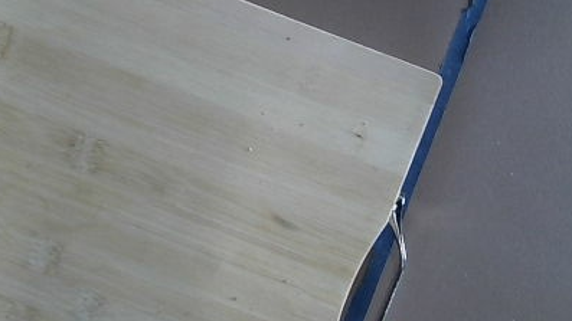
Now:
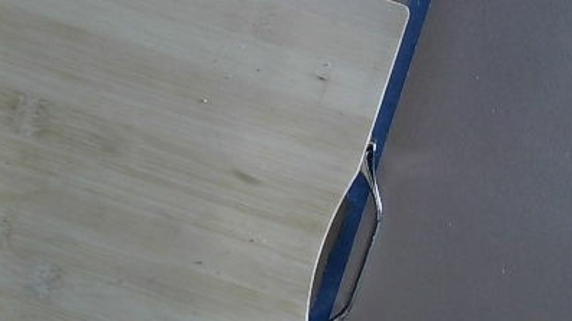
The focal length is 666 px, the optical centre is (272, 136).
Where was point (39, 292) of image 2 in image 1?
[81, 319]
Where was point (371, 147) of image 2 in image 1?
[399, 201]
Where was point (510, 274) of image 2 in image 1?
out of view
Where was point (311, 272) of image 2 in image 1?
[338, 314]
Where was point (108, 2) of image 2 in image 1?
[167, 53]
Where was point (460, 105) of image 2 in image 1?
[481, 168]
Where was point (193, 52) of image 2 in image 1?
[242, 104]
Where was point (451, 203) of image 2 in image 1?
[469, 257]
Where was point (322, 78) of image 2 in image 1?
[359, 135]
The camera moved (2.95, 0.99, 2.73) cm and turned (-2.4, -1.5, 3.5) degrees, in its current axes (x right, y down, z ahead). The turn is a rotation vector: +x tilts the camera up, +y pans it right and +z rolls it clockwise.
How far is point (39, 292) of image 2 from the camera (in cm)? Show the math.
Same point in image 1: (81, 319)
Lens distortion: small
With the camera's turn undone = (81, 319) rotated by (2.4, 1.5, -3.5) degrees = (112, 299)
Shift in x = 112 − 39 = 73 px
Pixels from centre = 112 − 272 = -160 px
Depth = (focal length × move right − pixels from centre × move ahead) ÷ shift = (666 × 2.95 − (-160) × 2.73) ÷ 73 = (1964.7 − (-436.8)) ÷ 73 = 2401.5 ÷ 73 = 32.9 cm
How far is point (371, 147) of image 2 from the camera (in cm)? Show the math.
Same point in image 1: (399, 201)
Lens distortion: small
With the camera's turn undone = (399, 201) rotated by (2.4, 1.5, -3.5) degrees = (420, 165)
Shift in x = 420 − 371 = 49 px
Pixels from centre = 420 − 272 = 148 px
Depth = (focal length × move right − pixels from centre × move ahead) ÷ shift = (666 × 2.95 − 148 × 2.73) ÷ 49 = (1964.7 − 404.04) ÷ 49 = 1560.66 ÷ 49 = 31.9 cm
